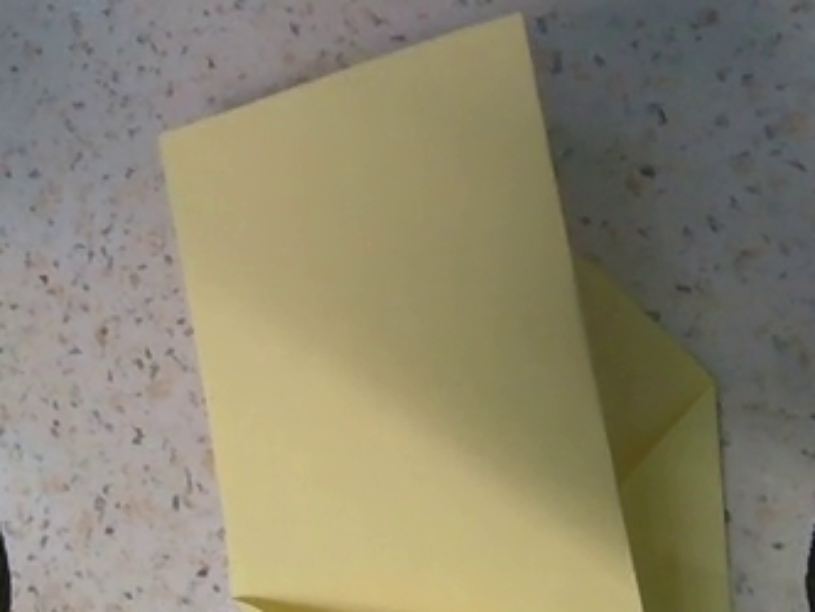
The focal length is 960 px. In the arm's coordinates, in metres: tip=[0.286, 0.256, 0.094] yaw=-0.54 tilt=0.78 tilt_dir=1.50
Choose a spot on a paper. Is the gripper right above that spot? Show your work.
Paper: pixel (435, 556)
Where the gripper would land: (561, 494)
Offset right in the image ≈ -0.026 m
Offset up in the image ≈ -0.012 m
Image right, in the arm's axes = (cos(yaw), sin(yaw)) = (cos(-0.54), sin(-0.54)) = (0.858, -0.514)
Image up, in the arm's axes = (-sin(yaw), cos(yaw)) = (0.514, 0.858)
Move = offset right × image right + offset up × image up = -0.026 × (0.858, -0.514) + (-0.012) × (0.514, 0.858) = (-0.028, 0.003) m
New position = tip + move = (0.286, 0.256) + (-0.028, 0.003) = (0.258, 0.259) m
Distance to move = √((-0.028)² + 0.003²) = 0.028 m
Lined up (within 0.02 m)? 0.028 ≥ 0.02, so no
